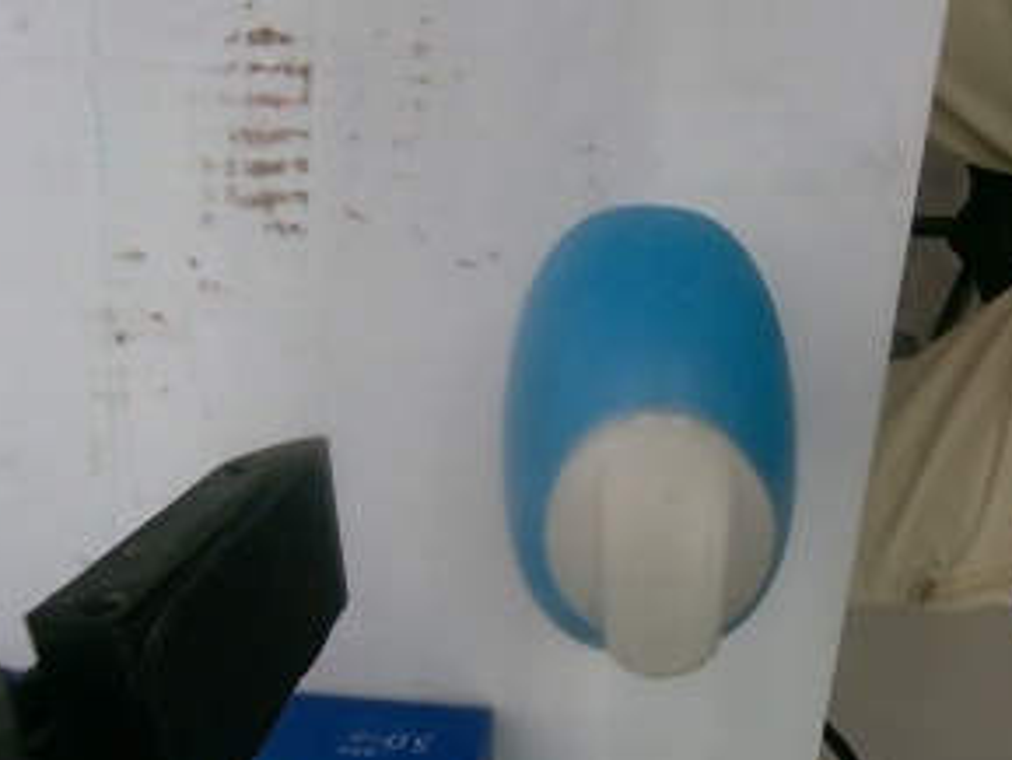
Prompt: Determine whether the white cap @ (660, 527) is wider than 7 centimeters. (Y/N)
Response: N

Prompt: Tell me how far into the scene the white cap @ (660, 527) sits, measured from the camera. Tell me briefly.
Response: Measured from the camera, the white cap @ (660, 527) is 0.101 meters away.

